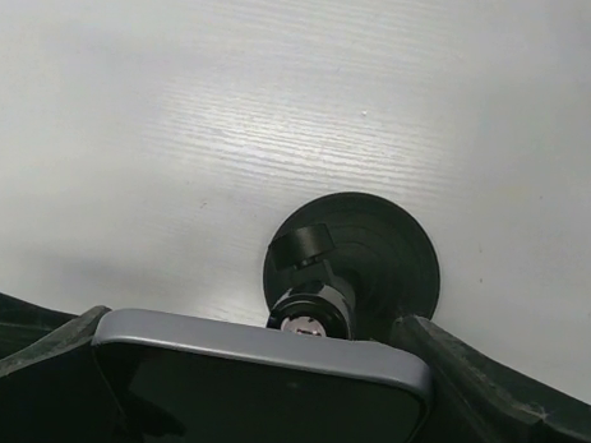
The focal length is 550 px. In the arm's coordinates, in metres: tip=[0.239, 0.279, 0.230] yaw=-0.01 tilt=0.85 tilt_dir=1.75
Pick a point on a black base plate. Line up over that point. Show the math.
Black base plate: pixel (381, 258)
Spot straight below the gripper: (261, 322)
Offset right in the image ≈ 0.030 m
Offset up in the image ≈ 0.009 m
Image right, in the arm's axes = (cos(yaw), sin(yaw)) = (cos(-0.01), sin(-0.01)) = (1.000, -0.010)
Image up, in the arm's axes = (-sin(yaw), cos(yaw)) = (0.010, 1.000)
Move = offset right × image right + offset up × image up = 0.030 × (1.000, -0.010) + 0.009 × (0.010, 1.000) = (0.030, 0.009) m
New position = tip + move = (0.239, 0.279) + (0.030, 0.009) = (0.269, 0.288) m
Distance to move = √(0.030² + 0.009²) = 0.031 m
Lined up before moving (within 0.02 m)? 0.031 ≥ 0.02, so no
